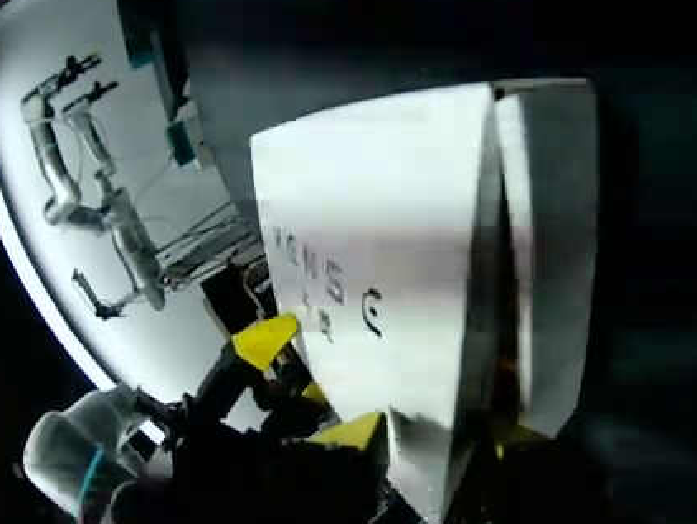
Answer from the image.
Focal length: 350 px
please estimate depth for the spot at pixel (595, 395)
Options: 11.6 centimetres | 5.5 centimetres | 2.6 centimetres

11.6 centimetres

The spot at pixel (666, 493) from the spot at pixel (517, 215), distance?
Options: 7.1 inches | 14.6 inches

7.1 inches

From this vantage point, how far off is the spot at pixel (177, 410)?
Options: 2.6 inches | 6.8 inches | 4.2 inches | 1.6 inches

6.8 inches

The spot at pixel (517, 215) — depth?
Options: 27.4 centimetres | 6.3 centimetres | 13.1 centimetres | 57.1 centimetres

6.3 centimetres

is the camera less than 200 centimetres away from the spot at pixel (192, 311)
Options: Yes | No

No

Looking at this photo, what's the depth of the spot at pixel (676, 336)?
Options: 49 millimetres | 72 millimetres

72 millimetres

